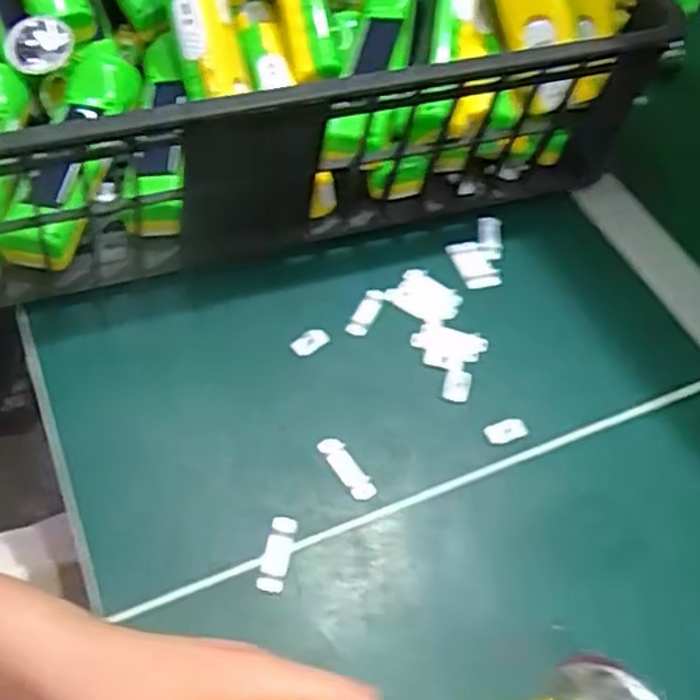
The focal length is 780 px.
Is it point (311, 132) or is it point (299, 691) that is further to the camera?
point (311, 132)

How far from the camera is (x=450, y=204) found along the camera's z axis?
55.1 cm

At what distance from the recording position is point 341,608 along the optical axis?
413 millimetres

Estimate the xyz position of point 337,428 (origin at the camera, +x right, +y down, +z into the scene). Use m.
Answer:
(-0.008, 0.044, 0.458)

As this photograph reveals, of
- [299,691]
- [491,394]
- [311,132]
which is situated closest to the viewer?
[299,691]

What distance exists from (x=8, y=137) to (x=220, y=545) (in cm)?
23.3

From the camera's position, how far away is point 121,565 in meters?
0.400

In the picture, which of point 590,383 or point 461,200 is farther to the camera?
point 461,200

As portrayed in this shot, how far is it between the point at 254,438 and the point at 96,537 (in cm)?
9.8

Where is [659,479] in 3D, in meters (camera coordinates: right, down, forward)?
(0.171, 0.070, 0.475)

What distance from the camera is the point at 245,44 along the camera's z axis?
0.560 m

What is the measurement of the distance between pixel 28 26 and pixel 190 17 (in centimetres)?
11.4

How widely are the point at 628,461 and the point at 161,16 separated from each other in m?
0.416

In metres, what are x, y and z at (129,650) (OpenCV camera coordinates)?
(-0.079, 0.105, 0.286)

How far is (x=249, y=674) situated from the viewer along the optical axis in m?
0.283

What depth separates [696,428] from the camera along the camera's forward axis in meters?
0.495

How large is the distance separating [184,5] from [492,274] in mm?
277

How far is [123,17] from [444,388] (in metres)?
0.356

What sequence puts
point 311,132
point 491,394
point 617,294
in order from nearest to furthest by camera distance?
point 311,132, point 491,394, point 617,294

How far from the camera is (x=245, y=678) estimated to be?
0.926 feet

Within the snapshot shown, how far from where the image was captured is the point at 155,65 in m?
0.523

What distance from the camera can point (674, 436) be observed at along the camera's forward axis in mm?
491
